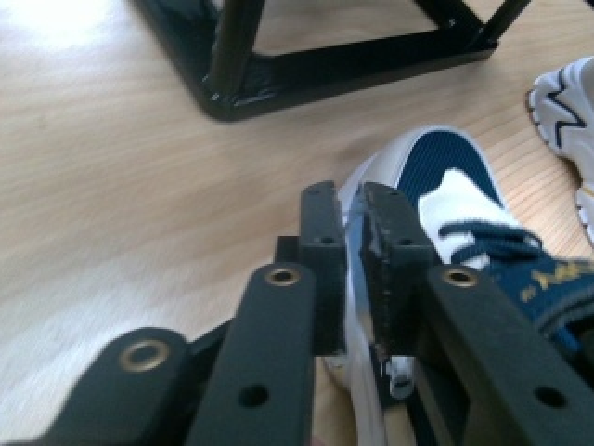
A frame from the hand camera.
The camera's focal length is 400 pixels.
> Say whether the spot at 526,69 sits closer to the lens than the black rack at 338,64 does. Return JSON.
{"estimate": false}
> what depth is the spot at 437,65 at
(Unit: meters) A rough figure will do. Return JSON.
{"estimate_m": 0.29}
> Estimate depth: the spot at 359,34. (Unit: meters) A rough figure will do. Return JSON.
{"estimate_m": 0.28}
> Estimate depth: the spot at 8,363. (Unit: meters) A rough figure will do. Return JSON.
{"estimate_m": 0.13}
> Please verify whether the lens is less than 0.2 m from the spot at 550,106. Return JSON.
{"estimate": false}
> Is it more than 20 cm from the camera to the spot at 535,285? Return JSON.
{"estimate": false}
